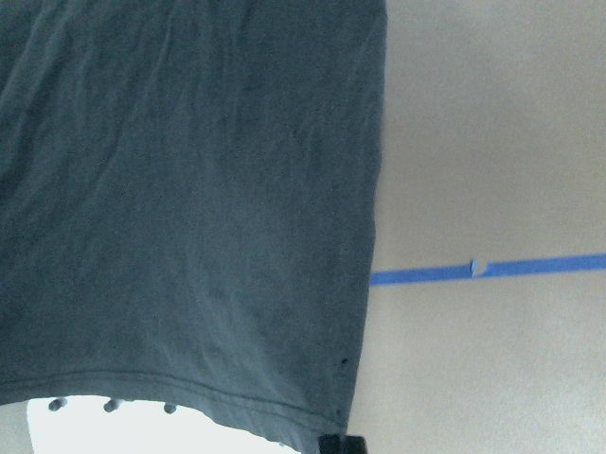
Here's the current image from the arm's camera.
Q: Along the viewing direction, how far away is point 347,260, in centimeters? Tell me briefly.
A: From where the picture was taken, point 347,260 is about 29.8 centimeters away.
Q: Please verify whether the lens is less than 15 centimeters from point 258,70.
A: No.
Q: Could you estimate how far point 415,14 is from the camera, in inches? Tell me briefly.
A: The estimated depth of point 415,14 from the camera is 11.4 inches.
